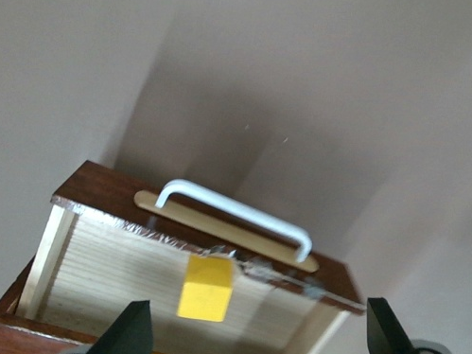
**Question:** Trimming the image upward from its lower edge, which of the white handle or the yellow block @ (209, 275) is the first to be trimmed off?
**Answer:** The yellow block.

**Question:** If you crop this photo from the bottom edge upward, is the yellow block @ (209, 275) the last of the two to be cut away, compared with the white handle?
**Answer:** No.

